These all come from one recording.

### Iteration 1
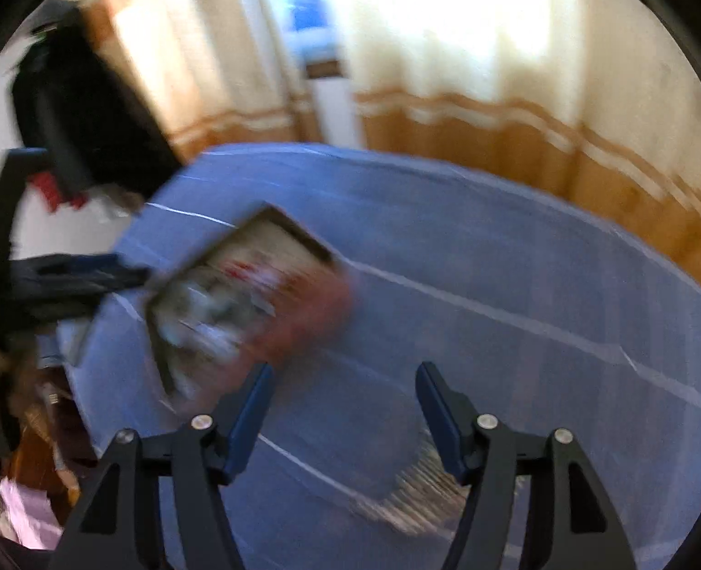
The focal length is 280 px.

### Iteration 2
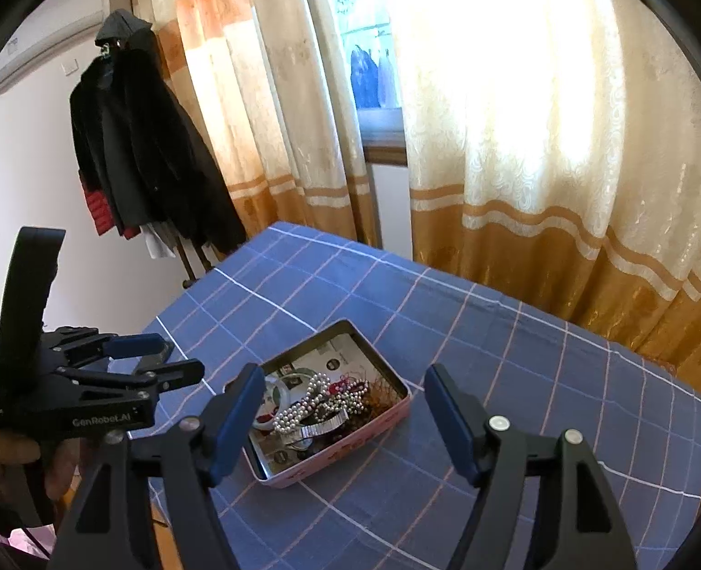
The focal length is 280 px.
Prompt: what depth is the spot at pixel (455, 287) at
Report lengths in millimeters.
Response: ~440 mm.

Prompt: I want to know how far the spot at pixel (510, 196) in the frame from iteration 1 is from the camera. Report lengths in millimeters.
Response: ~300 mm.

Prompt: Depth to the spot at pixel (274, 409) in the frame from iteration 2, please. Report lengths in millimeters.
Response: ~336 mm.

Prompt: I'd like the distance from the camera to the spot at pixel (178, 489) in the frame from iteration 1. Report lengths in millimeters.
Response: ~44 mm.

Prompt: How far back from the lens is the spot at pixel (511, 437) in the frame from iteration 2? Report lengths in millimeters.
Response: ~66 mm.

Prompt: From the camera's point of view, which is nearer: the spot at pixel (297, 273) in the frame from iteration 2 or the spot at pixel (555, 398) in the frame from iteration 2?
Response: The spot at pixel (555, 398) in the frame from iteration 2.

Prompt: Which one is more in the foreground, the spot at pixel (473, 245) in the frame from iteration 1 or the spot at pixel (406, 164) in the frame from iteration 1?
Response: The spot at pixel (473, 245) in the frame from iteration 1.

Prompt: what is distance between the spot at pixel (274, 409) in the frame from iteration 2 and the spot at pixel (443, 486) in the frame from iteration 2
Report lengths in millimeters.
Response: ~235 mm.

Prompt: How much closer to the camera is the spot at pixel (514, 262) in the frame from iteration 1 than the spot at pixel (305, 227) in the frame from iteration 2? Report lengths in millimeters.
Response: 425 mm.

